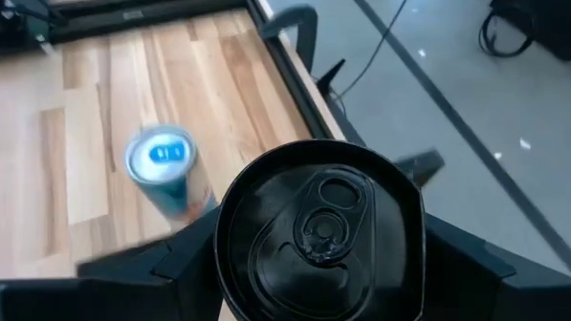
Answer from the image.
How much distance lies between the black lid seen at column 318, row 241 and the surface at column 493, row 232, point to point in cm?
142.1

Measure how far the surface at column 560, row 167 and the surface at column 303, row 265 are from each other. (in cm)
181.3

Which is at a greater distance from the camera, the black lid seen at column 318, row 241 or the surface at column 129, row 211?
surface at column 129, row 211

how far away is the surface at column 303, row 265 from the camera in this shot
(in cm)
7.5

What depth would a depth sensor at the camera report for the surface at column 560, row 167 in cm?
138.3

